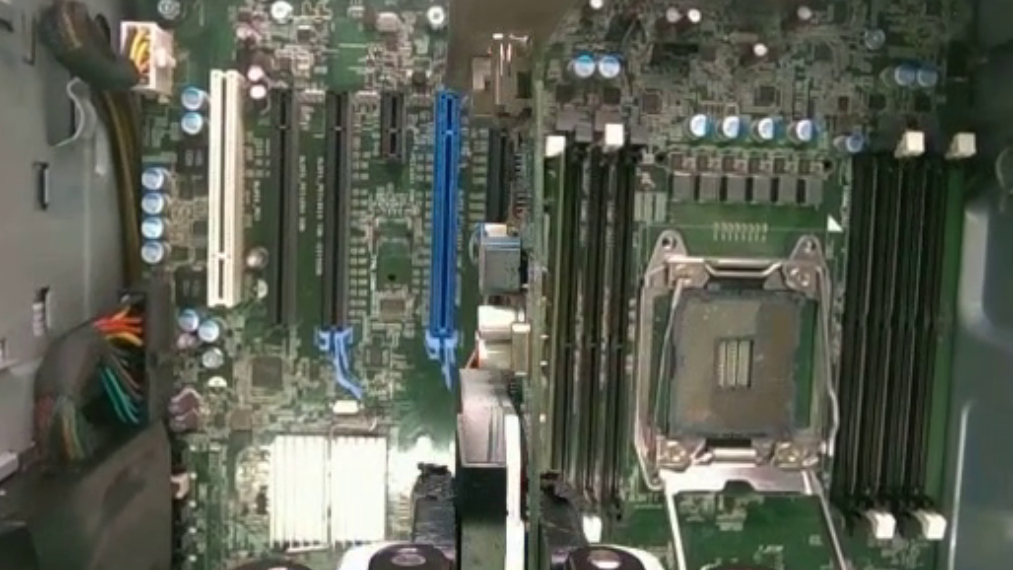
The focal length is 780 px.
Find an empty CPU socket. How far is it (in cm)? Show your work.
Position in the image: (736, 357)
Opposite edges: (734, 257), (734, 458)
Apparent size = 458 - 257 = 201 px
True size ≈ 7.9 cm
Depth = focal length · true size / apparent size = 780 · 7.9 / 201 = 30.7 cm
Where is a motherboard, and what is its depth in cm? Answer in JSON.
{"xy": [300, 365], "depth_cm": 30.0}
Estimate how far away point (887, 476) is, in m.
0.307
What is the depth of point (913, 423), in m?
0.308
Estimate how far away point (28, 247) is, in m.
0.228
